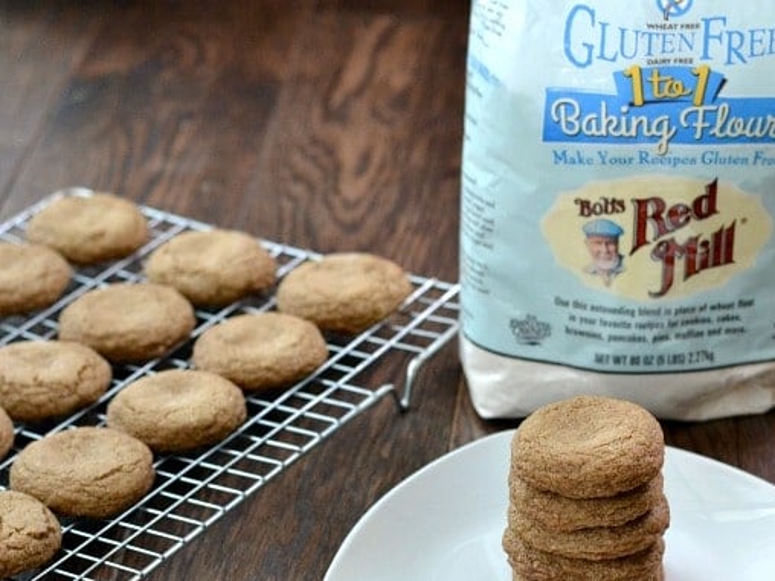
In the real world, the longest dimension of the cookie on cooling rack at <84, 471> is about three inches.
Measured from the camera, the golden brown cookie at <594, 536> is forty inches away.
The physical length of the golden brown cookie at <594, 536> comes to roughly two inches.
The distance between the lens and the stack of cookies is forty inches.
Judging by eye, the cookie on cooling rack at <84, 471> is forty-four inches from the camera.
